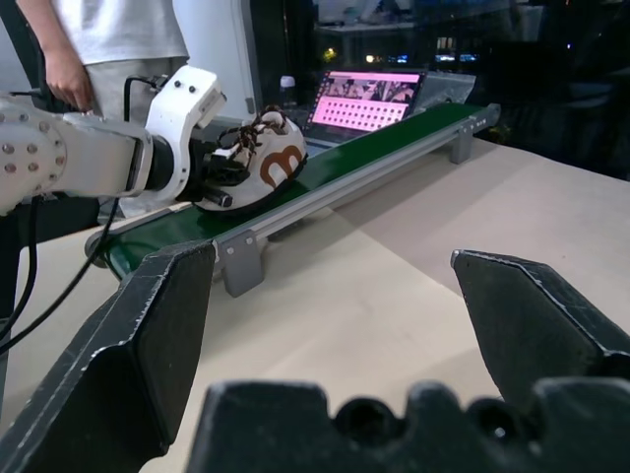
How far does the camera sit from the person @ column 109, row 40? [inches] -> 37.4 inches
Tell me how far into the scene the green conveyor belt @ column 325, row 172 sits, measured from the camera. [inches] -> 18.9 inches
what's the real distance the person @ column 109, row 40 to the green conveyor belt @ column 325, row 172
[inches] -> 31.4 inches
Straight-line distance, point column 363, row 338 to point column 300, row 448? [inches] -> 12.2 inches
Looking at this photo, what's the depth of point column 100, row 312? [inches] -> 2.5 inches
